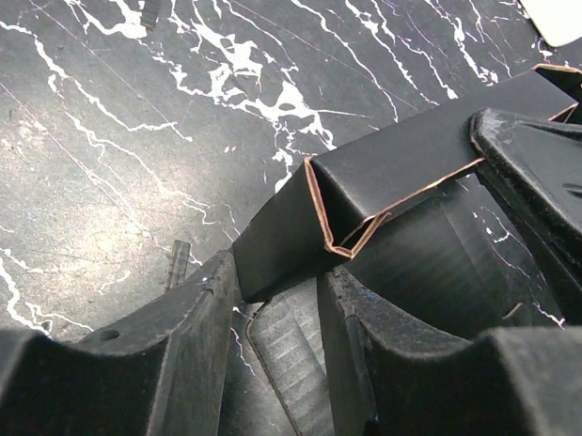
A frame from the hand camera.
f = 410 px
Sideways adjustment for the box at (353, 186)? Should be 2.2 cm right.
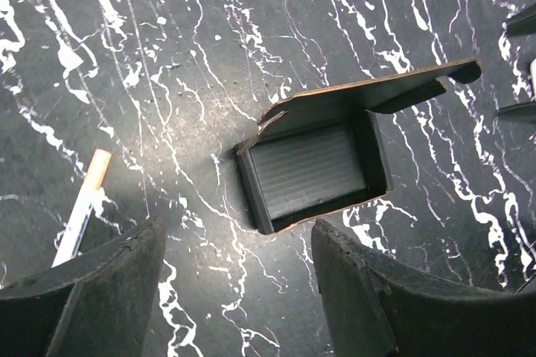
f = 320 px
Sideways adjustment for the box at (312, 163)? Should be 6.9 cm right.
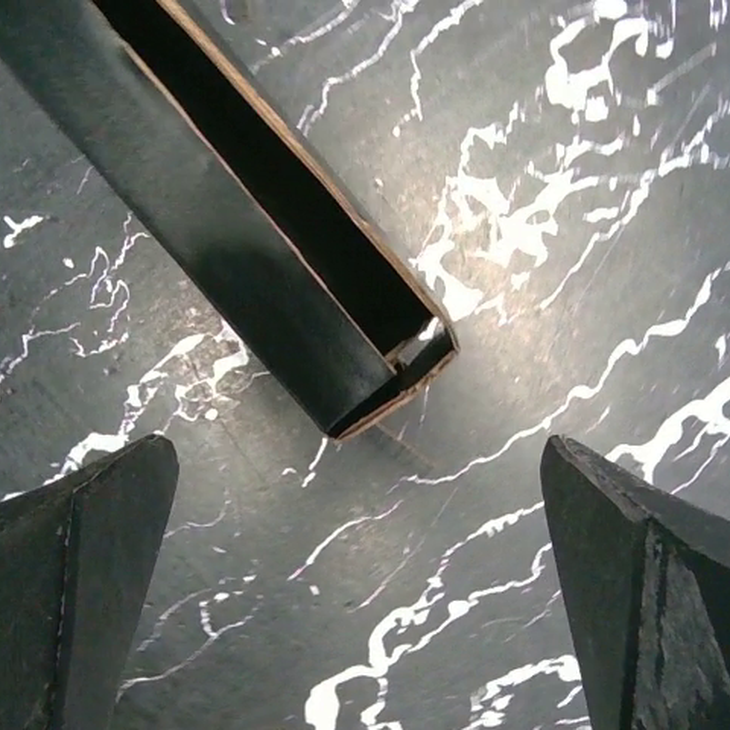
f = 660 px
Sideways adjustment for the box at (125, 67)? Should be 4.9 cm left.
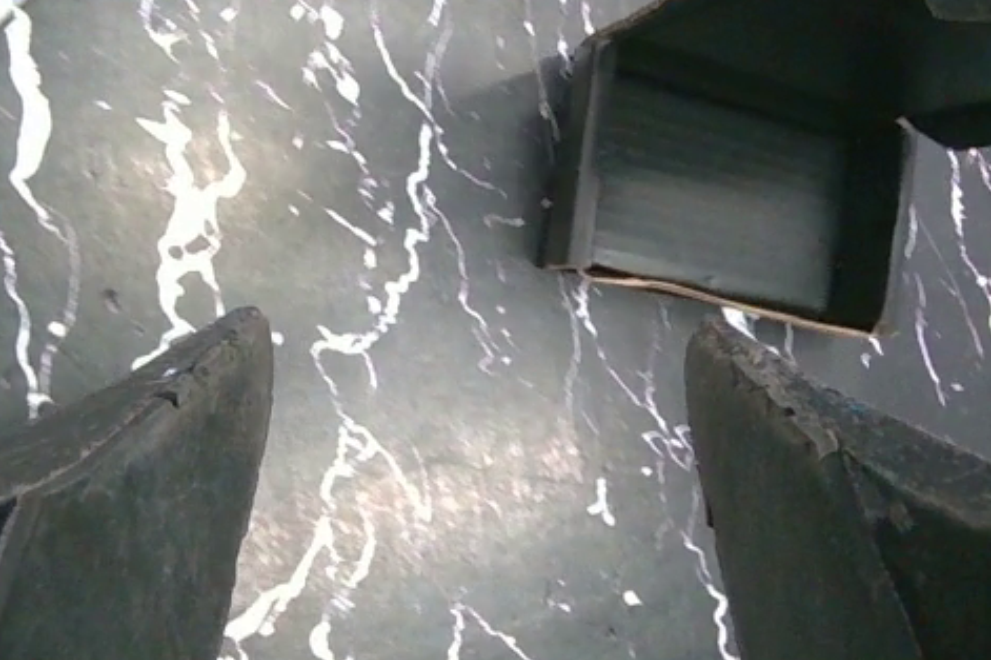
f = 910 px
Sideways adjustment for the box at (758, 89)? Should be 9.7 cm right.
